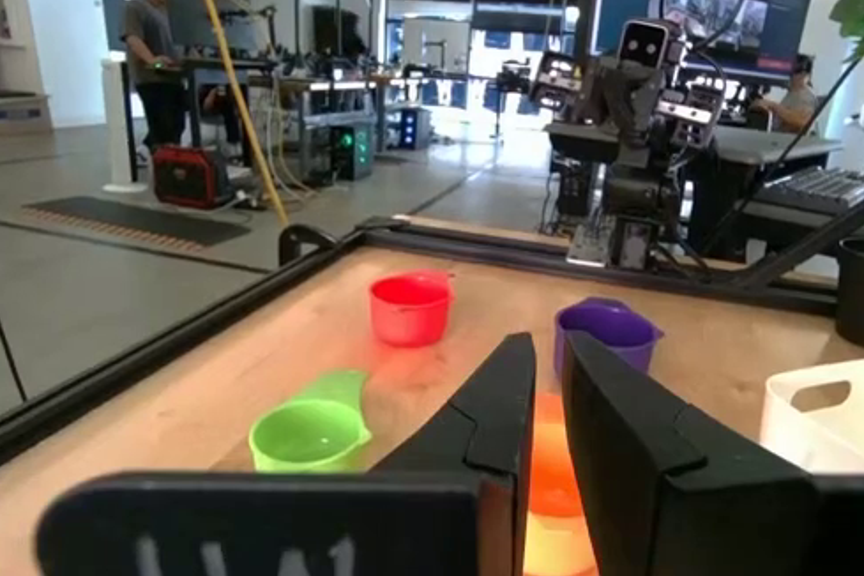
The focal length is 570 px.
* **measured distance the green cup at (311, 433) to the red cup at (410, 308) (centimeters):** 16.2
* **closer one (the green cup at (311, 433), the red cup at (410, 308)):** green cup
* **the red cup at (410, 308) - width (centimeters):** 7.2
